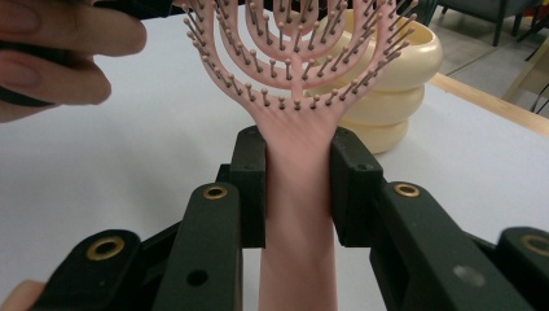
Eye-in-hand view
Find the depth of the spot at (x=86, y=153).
231 mm
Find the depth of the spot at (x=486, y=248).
66 mm
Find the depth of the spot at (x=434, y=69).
210 mm
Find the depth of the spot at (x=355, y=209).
82 mm
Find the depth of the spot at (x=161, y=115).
275 mm
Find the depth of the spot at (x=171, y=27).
444 mm
